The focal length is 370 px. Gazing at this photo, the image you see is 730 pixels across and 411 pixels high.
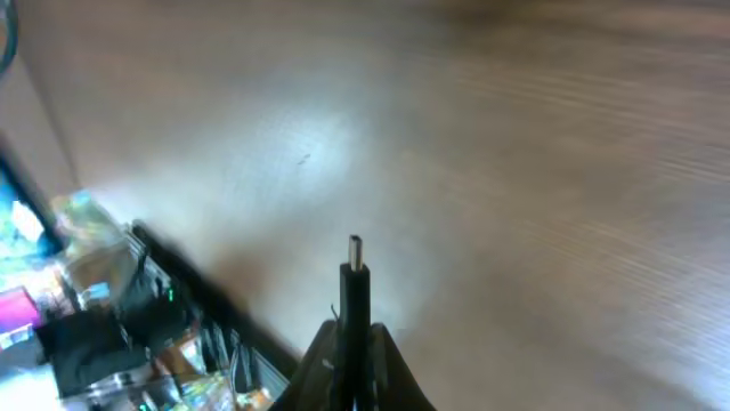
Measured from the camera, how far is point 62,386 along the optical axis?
14.46 inches

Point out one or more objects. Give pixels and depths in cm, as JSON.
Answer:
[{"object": "charger", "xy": [355, 284], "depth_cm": 9.1}]

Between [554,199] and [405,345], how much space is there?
14.7 centimetres

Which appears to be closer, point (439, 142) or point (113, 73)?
point (439, 142)

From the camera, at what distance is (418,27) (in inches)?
6.15

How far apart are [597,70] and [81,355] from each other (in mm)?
481

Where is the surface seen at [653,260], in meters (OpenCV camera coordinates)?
(0.104, 0.020, 0.131)

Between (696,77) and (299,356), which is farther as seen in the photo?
(299,356)

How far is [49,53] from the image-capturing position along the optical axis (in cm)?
57.7

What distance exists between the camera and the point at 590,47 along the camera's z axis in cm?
12.0

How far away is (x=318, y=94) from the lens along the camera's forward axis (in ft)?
0.692

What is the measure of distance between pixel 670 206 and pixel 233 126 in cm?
26.9

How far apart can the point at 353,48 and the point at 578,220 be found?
128mm

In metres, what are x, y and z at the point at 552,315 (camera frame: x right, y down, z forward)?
(0.086, 0.050, 0.165)

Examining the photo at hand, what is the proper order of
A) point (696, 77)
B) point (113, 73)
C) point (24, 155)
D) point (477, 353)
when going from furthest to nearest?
point (24, 155)
point (113, 73)
point (477, 353)
point (696, 77)

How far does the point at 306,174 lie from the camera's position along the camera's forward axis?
0.809 feet

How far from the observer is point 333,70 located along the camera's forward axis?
19.7 cm

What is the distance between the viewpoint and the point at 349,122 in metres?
0.203
